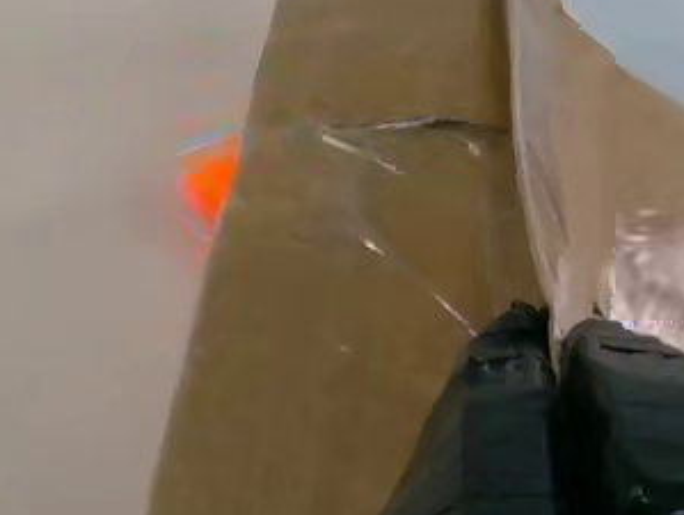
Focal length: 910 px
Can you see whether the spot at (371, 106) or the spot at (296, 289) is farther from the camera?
spot at (371, 106)
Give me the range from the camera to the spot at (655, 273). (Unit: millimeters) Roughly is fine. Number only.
137
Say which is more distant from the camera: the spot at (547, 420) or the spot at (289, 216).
spot at (289, 216)
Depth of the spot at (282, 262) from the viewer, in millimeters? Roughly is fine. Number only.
126
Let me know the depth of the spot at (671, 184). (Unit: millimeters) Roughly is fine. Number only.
152
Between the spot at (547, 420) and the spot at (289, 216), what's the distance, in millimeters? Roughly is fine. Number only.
68
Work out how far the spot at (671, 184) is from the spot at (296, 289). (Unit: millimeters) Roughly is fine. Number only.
72
